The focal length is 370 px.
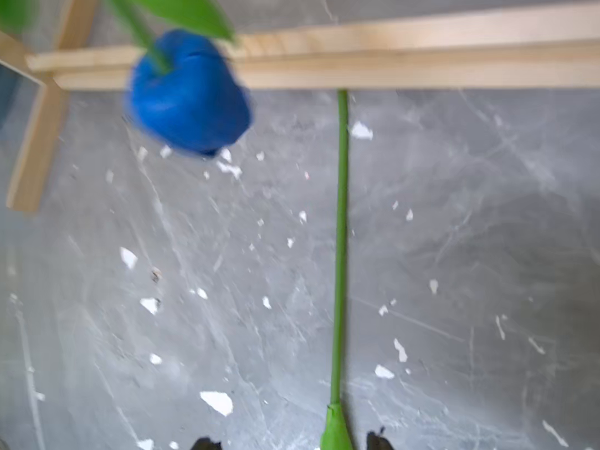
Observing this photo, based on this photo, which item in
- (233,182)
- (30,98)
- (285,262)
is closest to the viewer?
(285,262)

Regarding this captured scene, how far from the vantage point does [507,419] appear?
168 millimetres

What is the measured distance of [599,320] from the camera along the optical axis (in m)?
0.16

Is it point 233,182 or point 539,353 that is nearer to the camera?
point 539,353

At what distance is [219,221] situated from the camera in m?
0.27

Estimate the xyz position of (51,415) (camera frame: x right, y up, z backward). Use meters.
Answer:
(-0.214, -0.153, -0.305)

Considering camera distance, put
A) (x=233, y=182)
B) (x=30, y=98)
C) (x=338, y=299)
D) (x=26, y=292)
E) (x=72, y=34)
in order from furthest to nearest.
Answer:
(x=30, y=98)
(x=72, y=34)
(x=26, y=292)
(x=233, y=182)
(x=338, y=299)

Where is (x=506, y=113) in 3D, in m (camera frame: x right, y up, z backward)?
(0.104, 0.052, -0.198)

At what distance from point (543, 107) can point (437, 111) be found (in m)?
0.05

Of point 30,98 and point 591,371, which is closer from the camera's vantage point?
point 591,371

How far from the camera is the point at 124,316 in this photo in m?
0.29

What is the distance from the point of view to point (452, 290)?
19.0 cm

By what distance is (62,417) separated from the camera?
298mm

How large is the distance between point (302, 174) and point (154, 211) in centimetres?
13.4

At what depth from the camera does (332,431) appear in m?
0.19

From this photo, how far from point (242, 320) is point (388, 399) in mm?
99

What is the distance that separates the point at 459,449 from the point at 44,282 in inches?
14.65

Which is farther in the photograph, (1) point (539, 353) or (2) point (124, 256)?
(2) point (124, 256)

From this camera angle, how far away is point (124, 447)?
0.26 meters

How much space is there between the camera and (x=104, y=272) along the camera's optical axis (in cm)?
31.3

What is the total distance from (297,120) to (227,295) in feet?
0.39

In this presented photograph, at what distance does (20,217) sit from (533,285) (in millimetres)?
471

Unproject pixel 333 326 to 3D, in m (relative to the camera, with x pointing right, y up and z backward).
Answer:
(0.019, -0.054, -0.212)
